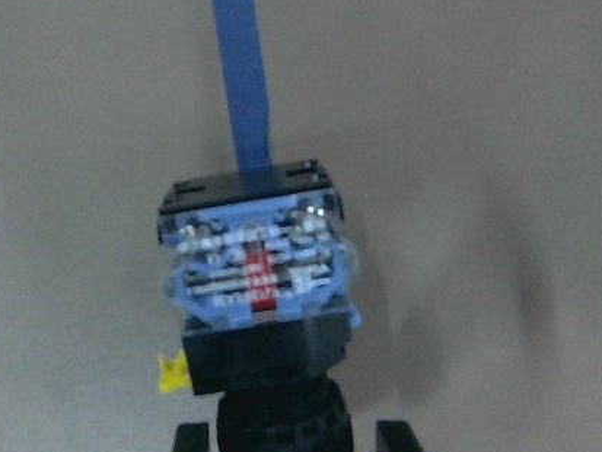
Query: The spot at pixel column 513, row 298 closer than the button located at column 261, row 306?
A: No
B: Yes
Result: A: No
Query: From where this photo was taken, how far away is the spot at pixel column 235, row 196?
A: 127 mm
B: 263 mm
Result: A: 127 mm
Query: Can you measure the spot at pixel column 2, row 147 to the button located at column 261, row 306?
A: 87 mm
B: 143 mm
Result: A: 87 mm
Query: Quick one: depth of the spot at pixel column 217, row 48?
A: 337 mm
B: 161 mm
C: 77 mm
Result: B: 161 mm
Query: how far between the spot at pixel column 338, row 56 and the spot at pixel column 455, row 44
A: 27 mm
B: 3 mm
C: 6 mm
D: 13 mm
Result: A: 27 mm
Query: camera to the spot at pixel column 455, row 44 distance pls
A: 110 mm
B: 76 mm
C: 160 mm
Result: C: 160 mm
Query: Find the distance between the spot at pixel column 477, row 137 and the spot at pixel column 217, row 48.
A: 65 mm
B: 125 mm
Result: A: 65 mm
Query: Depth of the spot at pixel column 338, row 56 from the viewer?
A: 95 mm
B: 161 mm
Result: B: 161 mm
